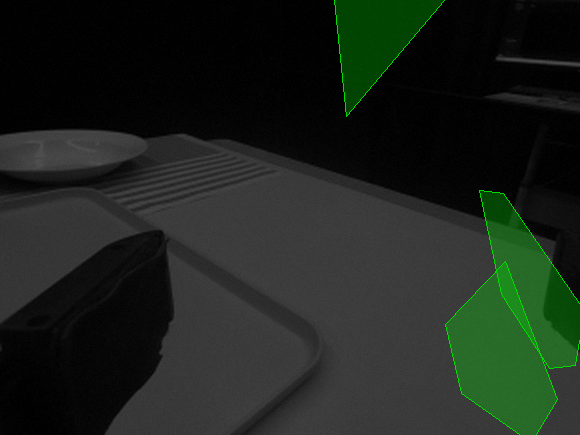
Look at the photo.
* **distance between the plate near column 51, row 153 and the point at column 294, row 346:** 51.7 cm.
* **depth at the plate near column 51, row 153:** 60.1 cm.
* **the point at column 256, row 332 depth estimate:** 27.8 cm.
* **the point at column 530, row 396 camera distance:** 23.6 cm.
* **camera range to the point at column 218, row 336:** 27.3 cm.
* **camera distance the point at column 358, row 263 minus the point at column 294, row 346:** 11.0 cm.
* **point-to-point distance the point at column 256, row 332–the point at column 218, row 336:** 2.6 cm.
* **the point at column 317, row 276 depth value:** 35.3 cm.
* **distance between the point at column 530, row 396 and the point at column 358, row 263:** 17.8 cm.
